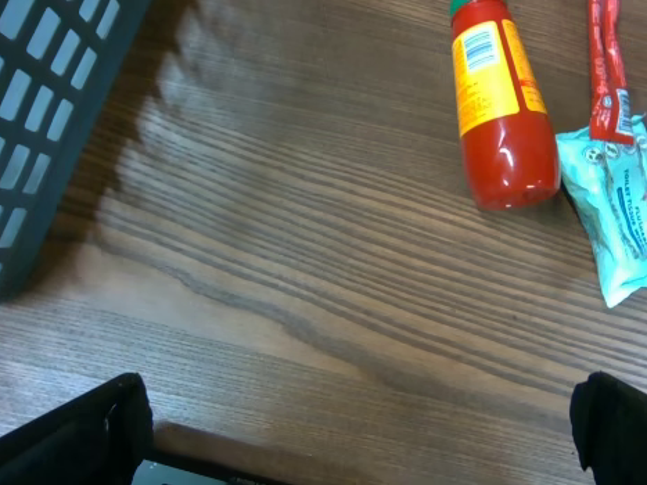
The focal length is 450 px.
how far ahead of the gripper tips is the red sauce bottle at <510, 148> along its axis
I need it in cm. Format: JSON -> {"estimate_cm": 20.9}
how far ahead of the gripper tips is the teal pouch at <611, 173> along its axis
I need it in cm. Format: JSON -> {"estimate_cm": 23.0}
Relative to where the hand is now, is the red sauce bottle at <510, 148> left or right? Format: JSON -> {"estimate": "right"}
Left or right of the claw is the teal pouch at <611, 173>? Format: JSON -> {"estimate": "right"}
